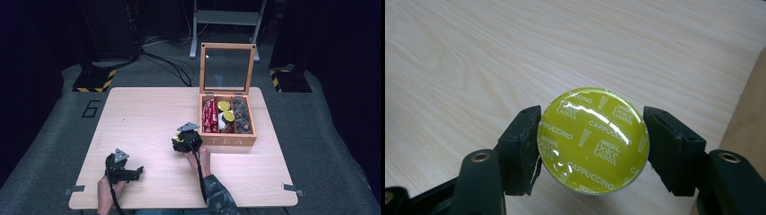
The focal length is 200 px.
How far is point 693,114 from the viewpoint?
17.6 cm

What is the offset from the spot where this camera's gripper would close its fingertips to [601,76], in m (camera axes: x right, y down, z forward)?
(0.018, -0.038, 0.087)

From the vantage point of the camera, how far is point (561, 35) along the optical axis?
0.770 feet

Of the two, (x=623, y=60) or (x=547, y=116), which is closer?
(x=547, y=116)

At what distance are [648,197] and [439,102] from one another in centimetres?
19.6

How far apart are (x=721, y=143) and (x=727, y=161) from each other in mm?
125

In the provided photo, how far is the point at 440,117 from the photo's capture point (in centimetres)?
17.2

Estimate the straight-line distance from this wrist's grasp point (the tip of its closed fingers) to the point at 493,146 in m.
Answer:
0.092

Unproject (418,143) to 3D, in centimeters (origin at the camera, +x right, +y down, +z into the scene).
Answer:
(-12.9, 3.0, 15.9)

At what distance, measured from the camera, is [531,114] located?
8.5 centimetres

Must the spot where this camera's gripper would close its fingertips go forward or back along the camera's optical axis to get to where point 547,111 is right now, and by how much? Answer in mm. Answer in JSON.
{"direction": "back", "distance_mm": 28}

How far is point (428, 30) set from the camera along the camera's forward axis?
23.8 cm

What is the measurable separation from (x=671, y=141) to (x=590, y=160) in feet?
0.100

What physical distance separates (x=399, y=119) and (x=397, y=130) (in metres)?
0.011

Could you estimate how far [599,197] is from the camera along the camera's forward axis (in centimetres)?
13.7

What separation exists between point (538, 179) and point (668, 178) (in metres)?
0.098

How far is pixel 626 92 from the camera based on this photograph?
18.9 cm

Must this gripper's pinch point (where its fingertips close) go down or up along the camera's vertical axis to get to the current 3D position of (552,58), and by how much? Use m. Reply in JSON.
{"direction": "up", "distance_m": 0.060}

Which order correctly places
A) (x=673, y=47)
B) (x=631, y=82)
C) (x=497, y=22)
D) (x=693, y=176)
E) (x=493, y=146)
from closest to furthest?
(x=693, y=176)
(x=493, y=146)
(x=631, y=82)
(x=673, y=47)
(x=497, y=22)

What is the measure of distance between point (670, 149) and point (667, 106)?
121 mm

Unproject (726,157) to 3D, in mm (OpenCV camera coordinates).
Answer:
(49, 17, 63)

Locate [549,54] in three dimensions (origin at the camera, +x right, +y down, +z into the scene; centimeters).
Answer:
(-2.9, -5.9, 21.6)

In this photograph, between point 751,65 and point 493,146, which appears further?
point 751,65

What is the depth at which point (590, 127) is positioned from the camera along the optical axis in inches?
3.10

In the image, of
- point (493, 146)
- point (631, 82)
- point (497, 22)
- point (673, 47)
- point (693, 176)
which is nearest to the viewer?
point (693, 176)

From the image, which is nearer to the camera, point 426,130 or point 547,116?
point 547,116

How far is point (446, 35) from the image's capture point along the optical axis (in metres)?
0.233
